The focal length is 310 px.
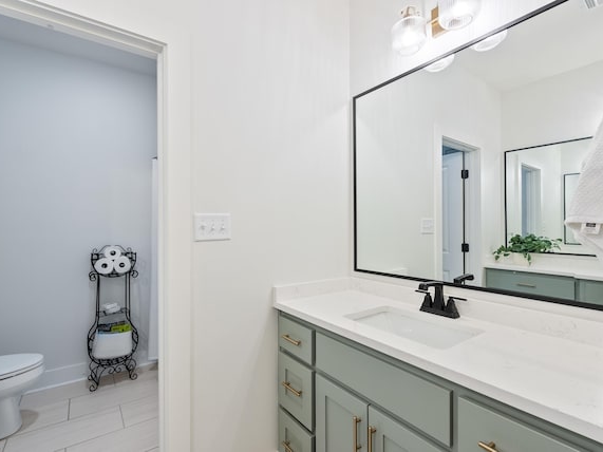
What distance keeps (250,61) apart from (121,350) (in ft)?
7.31

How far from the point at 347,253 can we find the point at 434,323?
26.2 inches

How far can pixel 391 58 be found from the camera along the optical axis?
1.65 m

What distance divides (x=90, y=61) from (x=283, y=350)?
2.68 meters

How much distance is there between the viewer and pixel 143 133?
8.81 feet

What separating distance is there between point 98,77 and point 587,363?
3.33 metres

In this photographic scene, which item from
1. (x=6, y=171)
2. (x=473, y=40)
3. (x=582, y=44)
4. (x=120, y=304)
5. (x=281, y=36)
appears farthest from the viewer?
(x=120, y=304)

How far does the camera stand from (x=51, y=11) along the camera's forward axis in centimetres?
104

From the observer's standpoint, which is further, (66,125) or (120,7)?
(66,125)

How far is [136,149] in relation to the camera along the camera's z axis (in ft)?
8.69

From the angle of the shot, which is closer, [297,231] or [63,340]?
[297,231]

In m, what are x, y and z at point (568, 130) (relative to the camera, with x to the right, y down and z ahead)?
(0.91, -0.33, 1.11)

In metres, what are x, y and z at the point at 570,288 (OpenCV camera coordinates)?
(0.90, 0.21, 1.08)

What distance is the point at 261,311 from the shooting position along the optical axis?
1.53 m

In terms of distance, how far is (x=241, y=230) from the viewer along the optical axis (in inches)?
57.6

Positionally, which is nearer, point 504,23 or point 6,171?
point 504,23

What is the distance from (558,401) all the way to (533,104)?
1020mm

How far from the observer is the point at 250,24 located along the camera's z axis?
1.50 metres

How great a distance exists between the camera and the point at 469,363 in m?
0.89

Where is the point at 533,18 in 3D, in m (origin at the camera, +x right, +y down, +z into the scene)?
(0.84, -0.75, 1.16)

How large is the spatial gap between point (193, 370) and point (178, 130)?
101 centimetres

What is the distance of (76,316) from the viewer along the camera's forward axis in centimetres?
241

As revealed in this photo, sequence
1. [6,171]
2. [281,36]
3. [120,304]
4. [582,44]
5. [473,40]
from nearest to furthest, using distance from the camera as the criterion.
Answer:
1. [582,44]
2. [473,40]
3. [281,36]
4. [6,171]
5. [120,304]
